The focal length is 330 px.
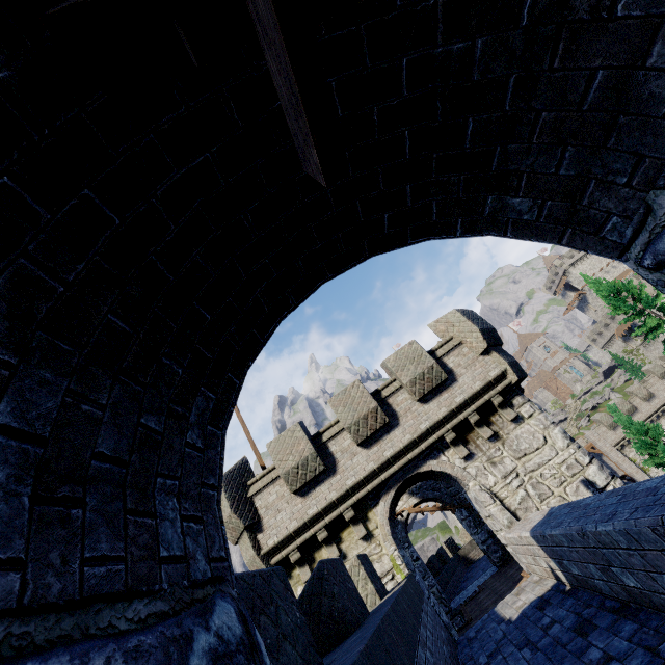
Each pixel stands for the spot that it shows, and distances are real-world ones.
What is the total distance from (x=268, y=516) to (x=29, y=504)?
36.6 ft

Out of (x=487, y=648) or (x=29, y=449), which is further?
(x=487, y=648)

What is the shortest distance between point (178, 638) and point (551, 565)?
8.25 m

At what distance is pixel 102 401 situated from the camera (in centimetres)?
127

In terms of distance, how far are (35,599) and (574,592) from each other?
8430mm

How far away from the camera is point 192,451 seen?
1732mm

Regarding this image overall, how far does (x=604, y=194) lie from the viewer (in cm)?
182

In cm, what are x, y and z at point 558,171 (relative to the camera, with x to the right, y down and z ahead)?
(127, -90, 186)

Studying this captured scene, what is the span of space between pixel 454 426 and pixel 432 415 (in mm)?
745

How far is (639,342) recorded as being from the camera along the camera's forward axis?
64188 millimetres

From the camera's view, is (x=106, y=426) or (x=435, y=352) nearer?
(x=106, y=426)

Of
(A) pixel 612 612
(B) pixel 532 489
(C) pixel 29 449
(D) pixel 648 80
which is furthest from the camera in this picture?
(B) pixel 532 489

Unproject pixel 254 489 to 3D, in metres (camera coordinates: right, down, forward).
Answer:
(-2.62, 5.25, 11.09)

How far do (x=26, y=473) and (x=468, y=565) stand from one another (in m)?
29.3

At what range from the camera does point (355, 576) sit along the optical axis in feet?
24.5

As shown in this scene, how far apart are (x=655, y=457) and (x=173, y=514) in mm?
33415

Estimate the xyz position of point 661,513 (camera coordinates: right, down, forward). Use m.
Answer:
(2.92, 1.61, 2.96)

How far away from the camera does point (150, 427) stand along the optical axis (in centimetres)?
148

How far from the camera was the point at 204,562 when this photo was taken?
58.6 inches

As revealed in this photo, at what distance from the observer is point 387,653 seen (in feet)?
10.3

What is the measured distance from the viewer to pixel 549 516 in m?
6.65

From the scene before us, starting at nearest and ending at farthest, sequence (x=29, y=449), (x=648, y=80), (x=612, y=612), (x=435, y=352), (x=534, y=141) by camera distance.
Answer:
(x=29, y=449)
(x=648, y=80)
(x=534, y=141)
(x=612, y=612)
(x=435, y=352)

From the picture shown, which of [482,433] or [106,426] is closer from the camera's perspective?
[106,426]
